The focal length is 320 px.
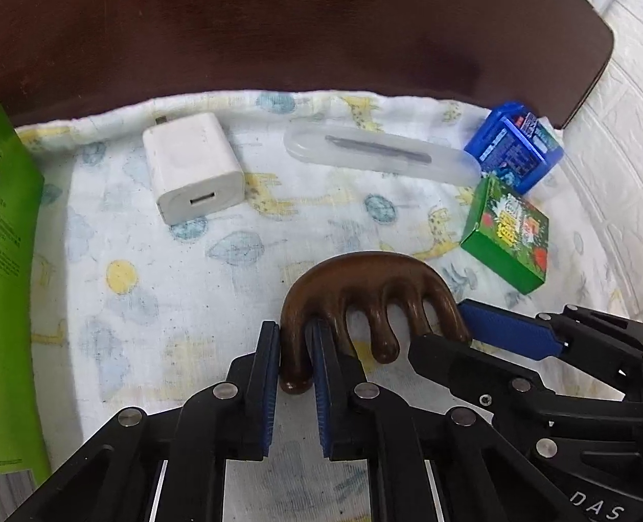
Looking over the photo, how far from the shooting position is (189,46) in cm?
11.9

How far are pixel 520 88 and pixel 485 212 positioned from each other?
14.8 cm

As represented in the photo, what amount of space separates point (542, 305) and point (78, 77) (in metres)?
0.310

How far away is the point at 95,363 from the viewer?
10.6 cm

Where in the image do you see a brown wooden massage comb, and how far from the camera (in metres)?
(367,289), 0.133 metres

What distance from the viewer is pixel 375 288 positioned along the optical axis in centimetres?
13.4

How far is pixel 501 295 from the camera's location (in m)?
0.170

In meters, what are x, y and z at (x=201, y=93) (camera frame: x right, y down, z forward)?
(-0.064, -0.091, 0.145)

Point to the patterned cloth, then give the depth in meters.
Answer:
(198, 289), 0.133 meters

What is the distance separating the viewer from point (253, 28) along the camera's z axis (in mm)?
122

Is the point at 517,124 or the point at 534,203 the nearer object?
the point at 517,124

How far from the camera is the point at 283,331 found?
0.121 m

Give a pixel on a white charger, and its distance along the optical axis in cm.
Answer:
[193, 166], 12.7 cm

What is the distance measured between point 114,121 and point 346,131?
13.7cm

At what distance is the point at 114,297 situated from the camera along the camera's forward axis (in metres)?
0.120

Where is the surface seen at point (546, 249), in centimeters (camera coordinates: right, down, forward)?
(15.0, -0.6, 17.0)

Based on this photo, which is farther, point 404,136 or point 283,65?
point 404,136

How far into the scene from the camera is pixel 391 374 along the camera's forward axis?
0.443ft

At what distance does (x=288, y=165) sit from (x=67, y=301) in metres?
0.139
